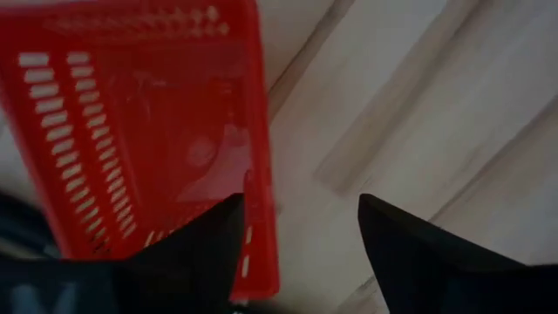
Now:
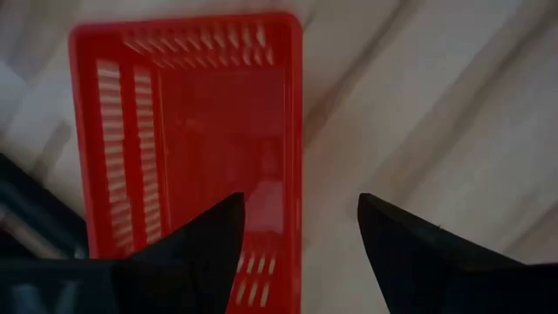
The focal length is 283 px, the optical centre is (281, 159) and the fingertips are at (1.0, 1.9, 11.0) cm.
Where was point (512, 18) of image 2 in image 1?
out of view
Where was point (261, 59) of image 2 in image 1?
[213, 31]
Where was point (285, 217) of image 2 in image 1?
[258, 188]
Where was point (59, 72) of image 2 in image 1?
out of view
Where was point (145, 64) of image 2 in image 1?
[78, 47]
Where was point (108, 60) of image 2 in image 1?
[34, 52]
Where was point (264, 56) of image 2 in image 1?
[216, 28]
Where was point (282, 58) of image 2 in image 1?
[237, 31]
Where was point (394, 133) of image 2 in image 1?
[362, 96]
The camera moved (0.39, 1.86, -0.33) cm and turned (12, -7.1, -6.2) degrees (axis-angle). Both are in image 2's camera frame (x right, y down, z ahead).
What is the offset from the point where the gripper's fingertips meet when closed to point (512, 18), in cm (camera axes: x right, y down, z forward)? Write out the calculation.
Same point in image 1: out of view, so can't triangulate
Estimated depth ≈ 15.2 cm
Right of the camera ≈ 12.6 cm
Down from the camera ≈ -7.7 cm
From the fingertips = (right, down, depth) - fingertips = (12.6, -7.7, 15.2) - (1.0, 1.9, 11.0) = (11.6, -9.6, 4.2) cm
Is that point where the fingertips would close? no
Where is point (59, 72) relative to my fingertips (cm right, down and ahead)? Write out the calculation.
Same point in image 1: out of view, so can't triangulate
Estimated depth ≈ 19.5 cm
Right of the camera ≈ -15.5 cm
Down from the camera ≈ -6.1 cm
From the fingertips = (right, down, depth) - fingertips = (-15.5, -6.1, 19.5) - (1.0, 1.9, 11.0) = (-16.5, -8.0, 8.5) cm
Is that point where the fingertips would close? no
